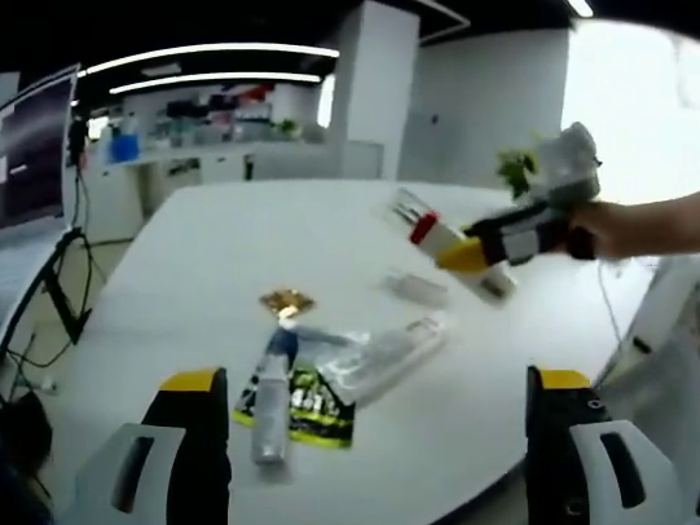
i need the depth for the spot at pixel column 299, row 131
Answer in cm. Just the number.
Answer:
442.8
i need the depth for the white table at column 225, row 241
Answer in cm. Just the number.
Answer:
54.7
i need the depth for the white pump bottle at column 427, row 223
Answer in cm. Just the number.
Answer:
25.6
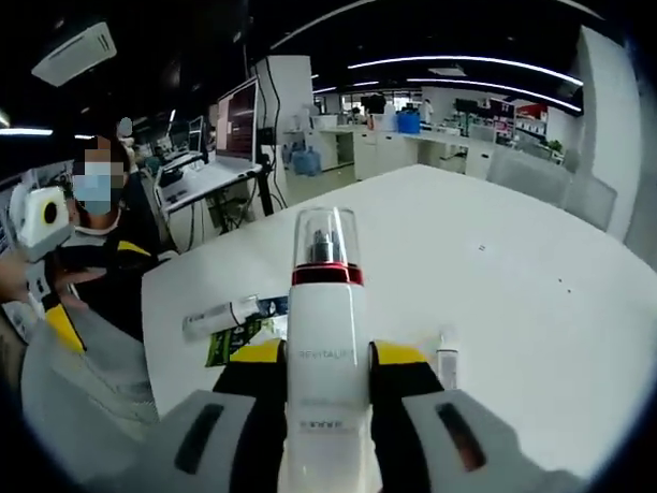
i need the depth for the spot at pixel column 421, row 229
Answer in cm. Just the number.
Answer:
47.1
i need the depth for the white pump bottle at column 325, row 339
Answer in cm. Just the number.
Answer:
9.4
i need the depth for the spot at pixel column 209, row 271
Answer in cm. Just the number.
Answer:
40.5
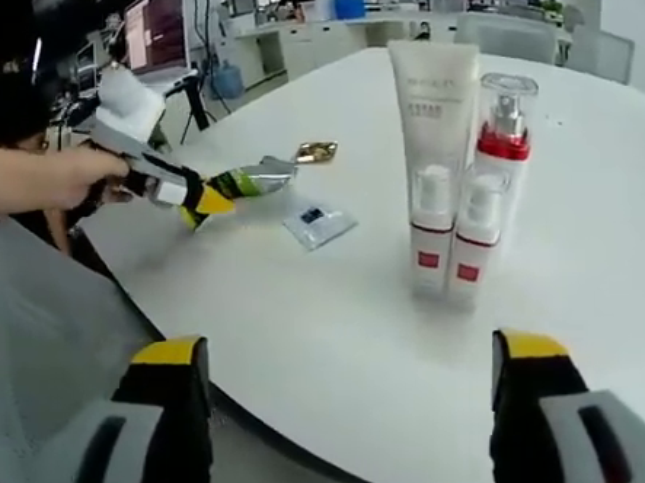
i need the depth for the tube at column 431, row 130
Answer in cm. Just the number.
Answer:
18.8
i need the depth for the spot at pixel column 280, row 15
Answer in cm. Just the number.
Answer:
313.0
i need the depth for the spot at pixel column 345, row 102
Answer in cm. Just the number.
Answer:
59.4
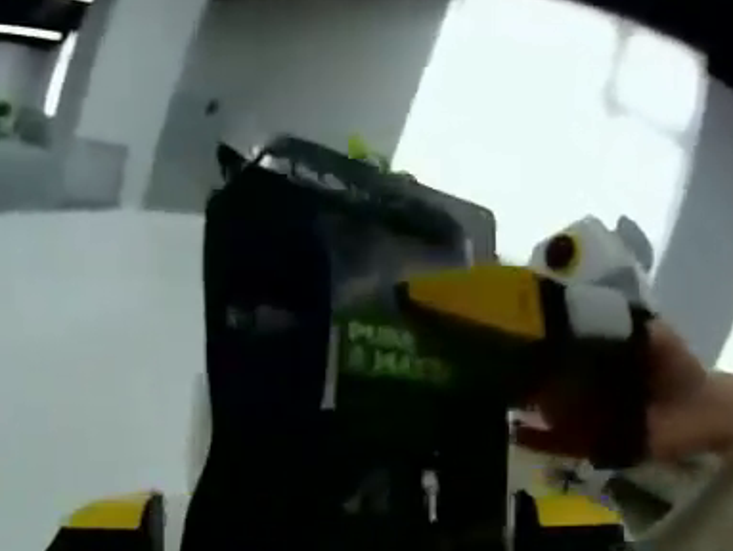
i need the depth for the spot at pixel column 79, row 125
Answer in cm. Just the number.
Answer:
194.8
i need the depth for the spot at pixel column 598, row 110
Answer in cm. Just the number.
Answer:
193.8
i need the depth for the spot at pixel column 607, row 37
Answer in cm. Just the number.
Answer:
183.8
